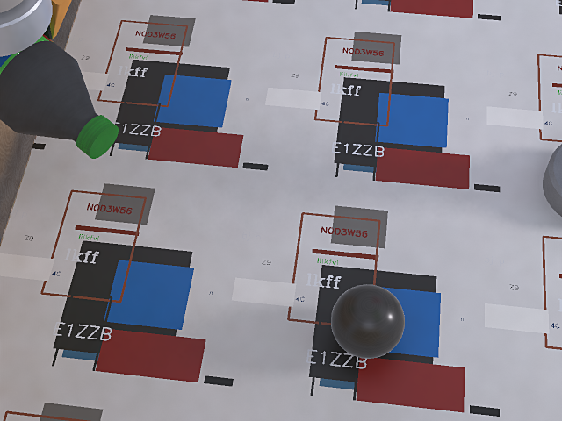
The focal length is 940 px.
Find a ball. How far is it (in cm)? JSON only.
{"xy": [367, 321], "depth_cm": 81.4}
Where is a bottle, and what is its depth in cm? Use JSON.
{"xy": [52, 98], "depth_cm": 66.7}
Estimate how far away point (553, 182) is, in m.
0.925
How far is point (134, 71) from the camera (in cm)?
105.4
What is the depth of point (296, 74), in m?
1.047
